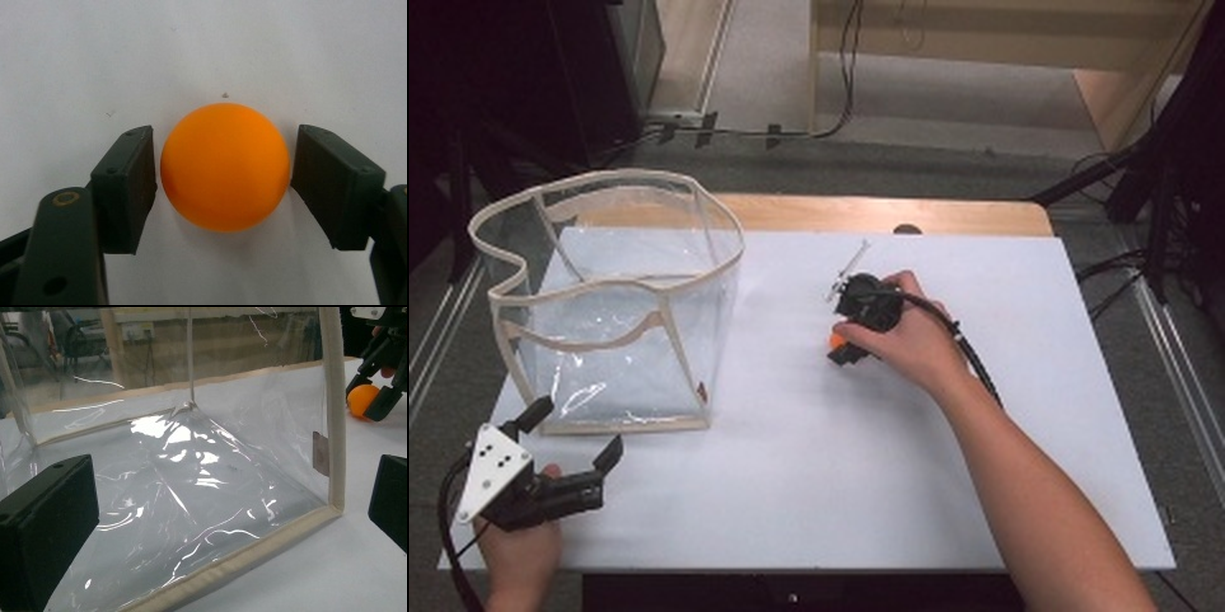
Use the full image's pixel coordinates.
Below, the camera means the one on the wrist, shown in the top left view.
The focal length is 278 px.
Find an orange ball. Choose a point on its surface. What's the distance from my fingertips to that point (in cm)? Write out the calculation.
Where the fingertips would meet: pixel (227, 168), depth ~ 11.2 cm
Orange ball: pixel (225, 167), depth ~ 7.7 cm
Ahead = object depth - fingertip depth = 7.7 - 11.2 = -3.5 cm
Right of the fingertips ~ -0.3 cm
Down from the fingertips ~ -0.2 cm
Straight-line distance = sqrt(ahead**2 + right**2 + down**2) = sqrt((-3.5)**2 + (-0.3)**2 + (-0.2)**2) = 3.5 cm
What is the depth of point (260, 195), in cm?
7.8
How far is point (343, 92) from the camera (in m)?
0.11
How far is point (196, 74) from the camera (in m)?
0.11
